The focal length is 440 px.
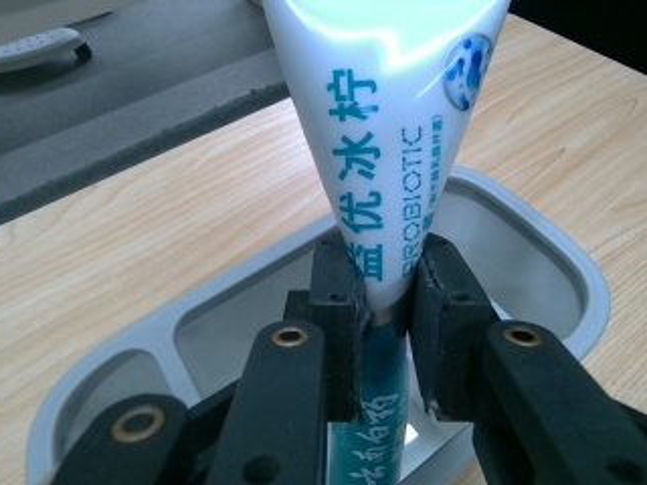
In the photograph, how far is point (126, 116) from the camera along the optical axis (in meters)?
1.361

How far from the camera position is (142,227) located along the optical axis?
29.4 cm

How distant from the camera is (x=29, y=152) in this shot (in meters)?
1.284

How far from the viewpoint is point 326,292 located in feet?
0.265

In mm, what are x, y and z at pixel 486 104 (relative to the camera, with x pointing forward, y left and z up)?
(354, -133, 113)

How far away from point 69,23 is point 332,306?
4.261 feet

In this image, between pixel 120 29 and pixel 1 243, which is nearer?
pixel 1 243

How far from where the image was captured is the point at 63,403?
0.110 metres

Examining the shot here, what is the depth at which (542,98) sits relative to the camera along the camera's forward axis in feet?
1.164

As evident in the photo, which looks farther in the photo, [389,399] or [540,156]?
[540,156]

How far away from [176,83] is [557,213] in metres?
1.424

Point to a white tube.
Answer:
(389,152)

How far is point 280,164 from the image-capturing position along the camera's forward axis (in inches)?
12.69

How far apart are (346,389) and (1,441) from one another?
22.1 centimetres

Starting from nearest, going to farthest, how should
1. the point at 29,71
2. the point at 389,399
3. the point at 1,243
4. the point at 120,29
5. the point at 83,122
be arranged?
the point at 389,399 → the point at 1,243 → the point at 83,122 → the point at 29,71 → the point at 120,29

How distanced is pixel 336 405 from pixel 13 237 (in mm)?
299

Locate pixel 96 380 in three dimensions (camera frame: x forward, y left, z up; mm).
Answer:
(116, 60, -36)

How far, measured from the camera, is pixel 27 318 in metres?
0.256
